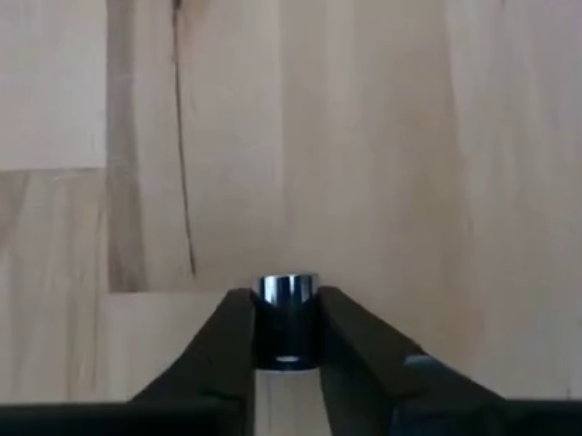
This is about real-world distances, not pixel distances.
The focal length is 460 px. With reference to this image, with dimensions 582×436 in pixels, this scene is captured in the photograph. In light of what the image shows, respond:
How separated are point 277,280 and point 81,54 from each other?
6.2 centimetres

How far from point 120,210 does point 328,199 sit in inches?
1.73

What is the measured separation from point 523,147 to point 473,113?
0.044 feet

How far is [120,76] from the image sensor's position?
93 mm

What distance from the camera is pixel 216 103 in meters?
0.096

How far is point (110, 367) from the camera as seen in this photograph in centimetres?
9.1

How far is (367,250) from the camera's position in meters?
0.100

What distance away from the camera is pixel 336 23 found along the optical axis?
100 millimetres

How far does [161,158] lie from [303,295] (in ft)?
0.134

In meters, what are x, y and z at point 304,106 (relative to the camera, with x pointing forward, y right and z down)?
(0.099, 0.003, -0.024)

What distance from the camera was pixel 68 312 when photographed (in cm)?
9.0

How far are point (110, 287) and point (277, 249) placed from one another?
36mm

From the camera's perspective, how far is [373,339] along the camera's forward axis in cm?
8.0

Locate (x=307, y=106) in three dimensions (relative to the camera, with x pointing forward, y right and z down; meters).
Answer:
(0.099, 0.003, -0.024)

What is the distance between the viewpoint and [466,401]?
6.2 centimetres

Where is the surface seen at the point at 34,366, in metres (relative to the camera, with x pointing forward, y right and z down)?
(0.089, -0.053, 0.031)

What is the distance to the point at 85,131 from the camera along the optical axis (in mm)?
92

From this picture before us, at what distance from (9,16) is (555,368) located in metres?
0.140
